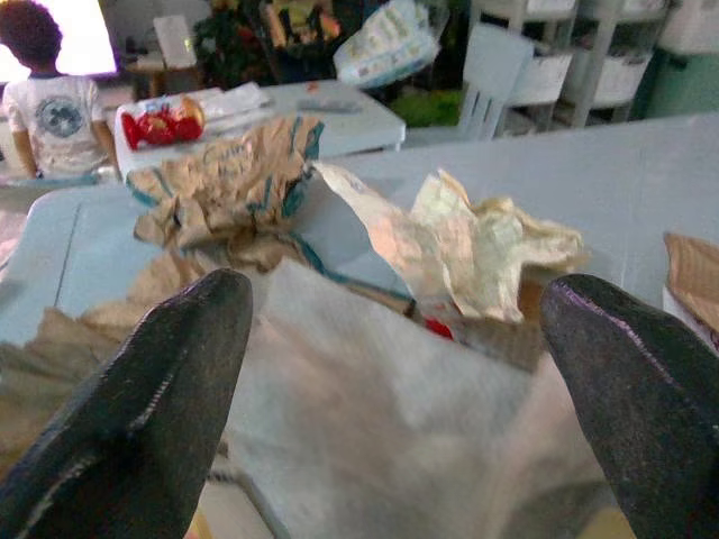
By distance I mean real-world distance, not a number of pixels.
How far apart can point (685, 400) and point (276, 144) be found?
0.876ft

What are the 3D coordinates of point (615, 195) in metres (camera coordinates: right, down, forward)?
(0.199, -0.053, 0.354)

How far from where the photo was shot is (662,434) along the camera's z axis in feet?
0.215

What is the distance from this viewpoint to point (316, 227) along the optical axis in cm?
29.6

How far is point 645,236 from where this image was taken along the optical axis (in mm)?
305

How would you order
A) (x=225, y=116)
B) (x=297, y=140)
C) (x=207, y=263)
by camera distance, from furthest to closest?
(x=225, y=116)
(x=297, y=140)
(x=207, y=263)

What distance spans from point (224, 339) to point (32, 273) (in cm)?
22.5

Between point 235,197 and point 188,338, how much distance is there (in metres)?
0.191

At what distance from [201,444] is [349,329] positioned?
0.288 ft

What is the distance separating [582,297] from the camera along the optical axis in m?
0.087

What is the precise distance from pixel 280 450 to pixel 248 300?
0.158 feet

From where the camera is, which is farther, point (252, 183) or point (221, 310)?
point (252, 183)

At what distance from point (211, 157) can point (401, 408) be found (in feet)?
0.760

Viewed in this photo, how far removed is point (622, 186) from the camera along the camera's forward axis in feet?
1.209

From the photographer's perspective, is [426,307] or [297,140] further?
[297,140]

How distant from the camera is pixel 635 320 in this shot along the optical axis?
0.245 feet

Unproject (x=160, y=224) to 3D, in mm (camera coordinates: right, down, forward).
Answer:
(-96, -19, 219)

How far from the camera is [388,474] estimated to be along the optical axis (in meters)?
0.123

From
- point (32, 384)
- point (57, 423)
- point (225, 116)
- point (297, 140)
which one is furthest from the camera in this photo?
point (225, 116)

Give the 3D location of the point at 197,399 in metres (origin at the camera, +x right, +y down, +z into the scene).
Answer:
(-0.025, 0.021, 0.071)

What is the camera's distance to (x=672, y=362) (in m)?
0.066

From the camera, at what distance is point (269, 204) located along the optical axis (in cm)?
23.4

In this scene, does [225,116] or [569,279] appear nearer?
[569,279]
